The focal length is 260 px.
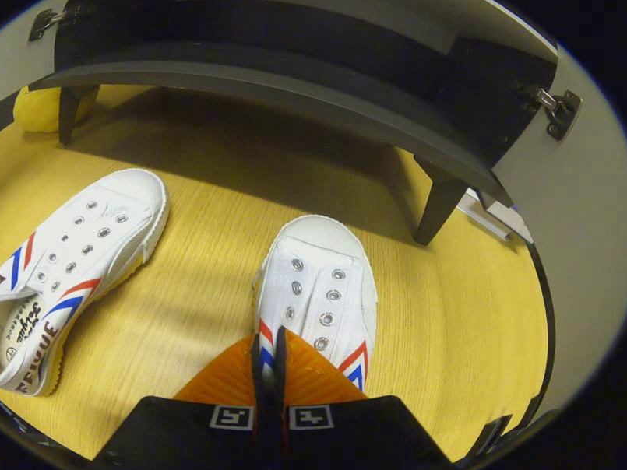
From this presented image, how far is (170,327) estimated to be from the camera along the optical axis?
13.0cm

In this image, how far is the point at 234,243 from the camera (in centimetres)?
18.6

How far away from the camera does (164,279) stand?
14.7cm

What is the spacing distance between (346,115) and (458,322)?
250 mm

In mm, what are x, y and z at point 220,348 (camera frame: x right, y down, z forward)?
(-56, 84, 136)

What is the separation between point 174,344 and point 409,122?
0.797 feet

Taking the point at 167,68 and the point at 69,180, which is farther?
the point at 69,180

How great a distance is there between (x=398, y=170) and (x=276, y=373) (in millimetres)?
358

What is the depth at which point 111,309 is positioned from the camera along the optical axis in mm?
118

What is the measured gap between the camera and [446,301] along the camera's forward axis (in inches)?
9.19

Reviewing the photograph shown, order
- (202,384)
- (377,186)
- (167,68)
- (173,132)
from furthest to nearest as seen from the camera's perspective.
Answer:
(377,186)
(173,132)
(167,68)
(202,384)

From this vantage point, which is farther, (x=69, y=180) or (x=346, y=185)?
(x=346, y=185)

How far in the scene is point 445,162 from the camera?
0.521 ft

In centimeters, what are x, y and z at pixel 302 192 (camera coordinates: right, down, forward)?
(-1.0, -4.9, 25.0)

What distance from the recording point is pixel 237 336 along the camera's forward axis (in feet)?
0.47

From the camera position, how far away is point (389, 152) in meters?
0.40

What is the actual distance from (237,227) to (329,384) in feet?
0.50

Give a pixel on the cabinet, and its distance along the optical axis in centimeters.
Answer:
(269, 81), 13.1 centimeters
